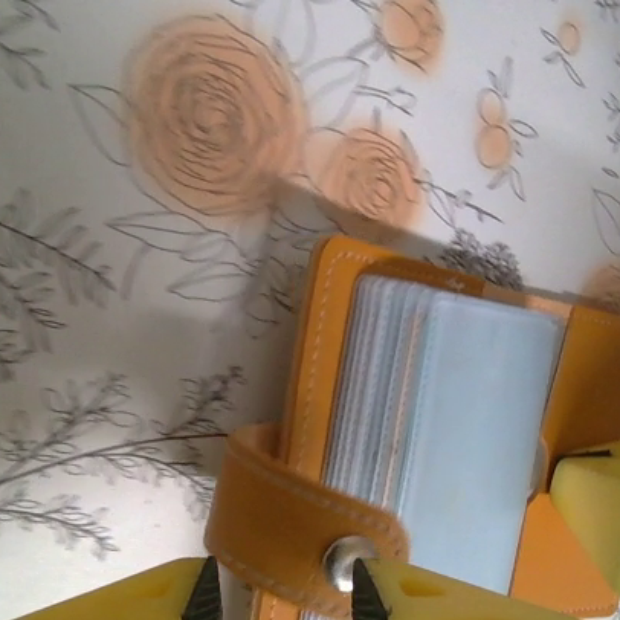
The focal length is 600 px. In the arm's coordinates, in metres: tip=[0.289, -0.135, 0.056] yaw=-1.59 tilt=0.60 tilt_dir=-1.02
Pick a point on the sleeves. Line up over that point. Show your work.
Sleeves: pixel (469, 413)
Where the gripper would land: (233, 540)
Gap right in the picture ≈ 0.062 m
Gap up in the picture ≈ 0.017 m
Picture right, in the arm's axes = (cos(yaw), sin(yaw)) = (cos(-1.59), sin(-1.59)) = (-0.019, -1.000)
Picture up, in the arm's axes = (-sin(yaw), cos(yaw)) = (1.000, -0.019)
Move = gap right · picture right + gap up · picture up = 0.062 · (-0.019, -1.000) + 0.017 · (1.000, -0.019) = (0.016, -0.062) m
Target = tip + move = (0.289, -0.135) + (0.016, -0.062) = (0.305, -0.197) m
Length of the move = √(0.016² + (-0.062)²) = 0.064 m
Lined up to begin with (within 0.02 m)? 0.064 ≥ 0.02, so no
